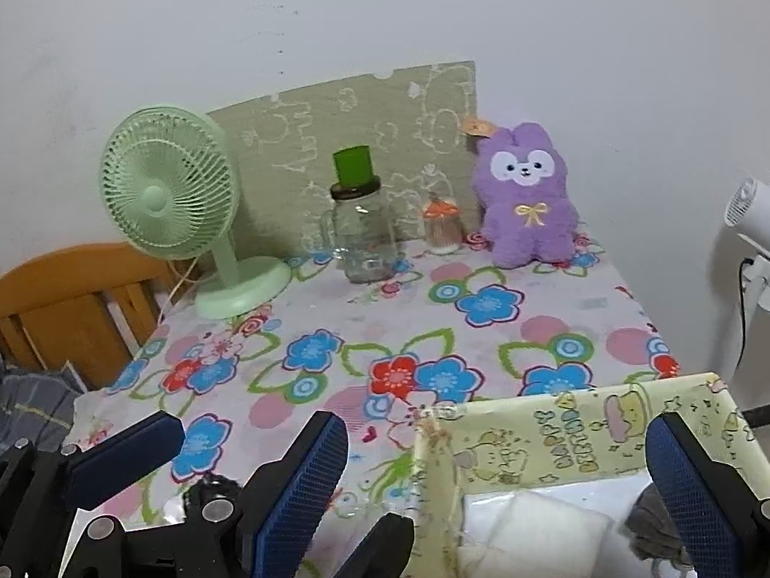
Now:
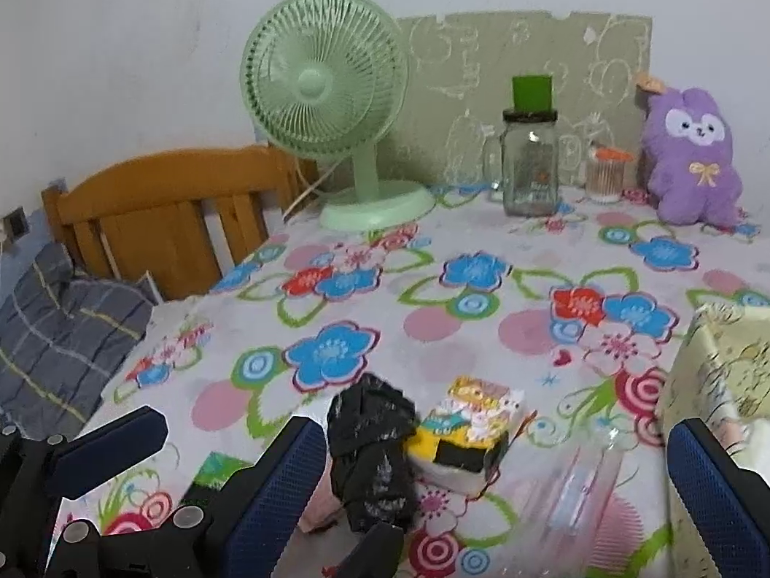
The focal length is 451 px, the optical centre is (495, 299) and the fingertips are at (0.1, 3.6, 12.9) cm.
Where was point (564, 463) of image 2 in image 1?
[358, 533]
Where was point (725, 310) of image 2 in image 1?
[448, 409]
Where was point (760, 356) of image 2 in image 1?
[500, 440]
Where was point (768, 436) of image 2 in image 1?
[521, 508]
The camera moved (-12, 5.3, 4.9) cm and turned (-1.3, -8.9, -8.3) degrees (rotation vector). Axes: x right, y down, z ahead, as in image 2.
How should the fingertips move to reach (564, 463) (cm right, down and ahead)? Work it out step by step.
Same point in image 1: (358, 533)
Lens distortion: too large to triangulate
Depth by eye: about 24.8 cm
Right of the camera: about 4.0 cm
Down from the camera: about 9.6 cm
Offset = (right, down, depth) - fingertips = (4.0, 9.6, 24.8) - (0.1, 3.6, 12.9) = (3.9, 6.0, 11.9) cm
Between the fingers? no
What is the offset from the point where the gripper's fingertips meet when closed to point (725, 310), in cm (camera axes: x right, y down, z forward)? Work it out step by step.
Same point in image 1: (448, 409)
Lens distortion: too large to triangulate
Depth by eye: about 21.8 cm
Right of the camera: about 12.3 cm
Down from the camera: about 0.6 cm
Offset = (right, down, depth) - fingertips = (12.3, 0.6, 21.8) - (0.1, 3.6, 12.9) = (12.2, -3.0, 8.9) cm
Between the fingers? no
